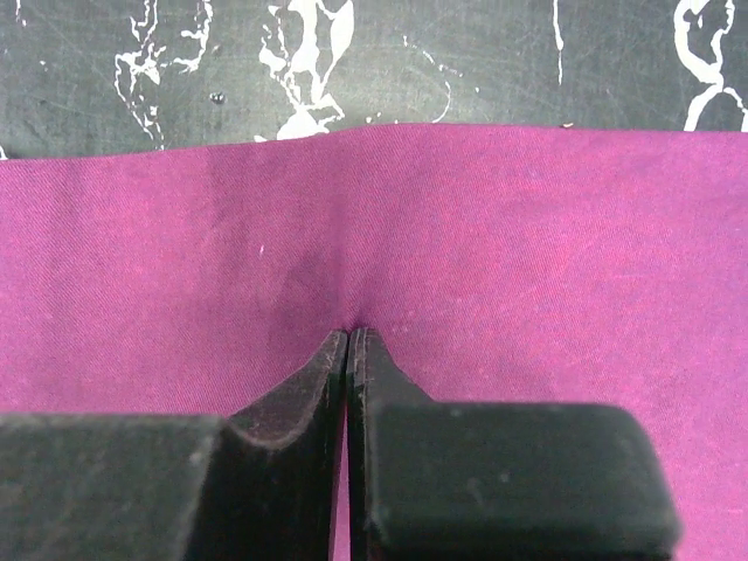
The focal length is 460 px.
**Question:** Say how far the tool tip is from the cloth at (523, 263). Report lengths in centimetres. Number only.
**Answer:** 6.0

